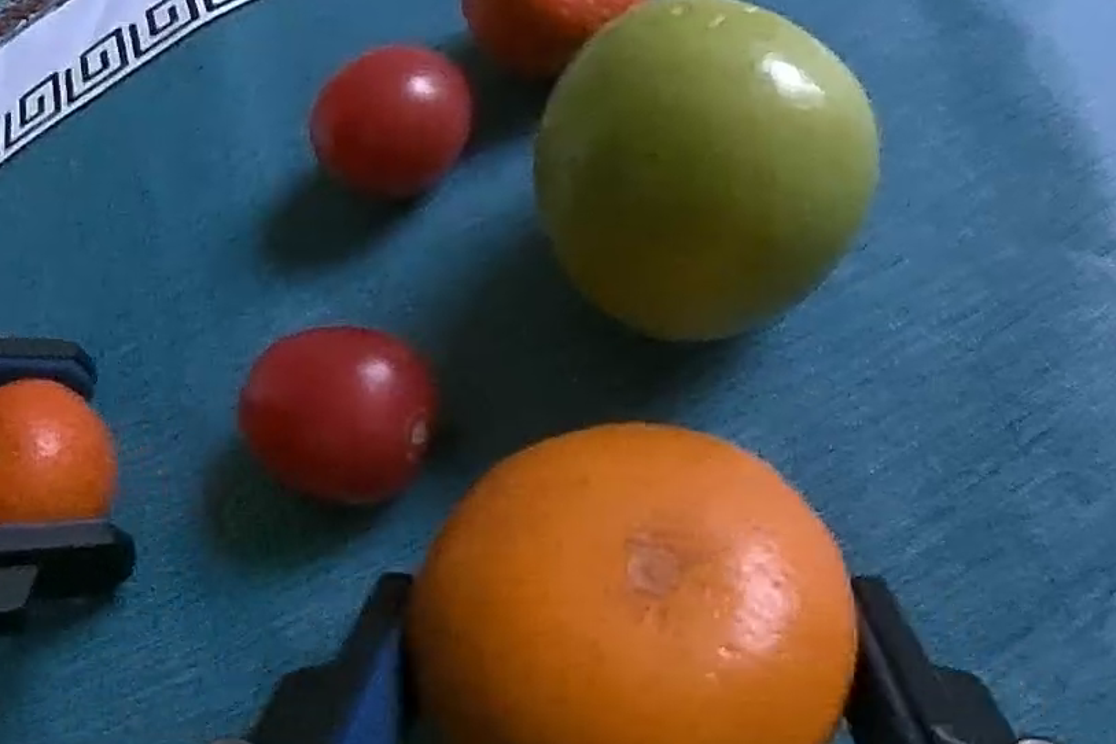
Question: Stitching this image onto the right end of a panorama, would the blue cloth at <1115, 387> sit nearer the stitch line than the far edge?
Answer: no

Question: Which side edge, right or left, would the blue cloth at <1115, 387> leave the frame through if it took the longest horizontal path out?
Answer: left

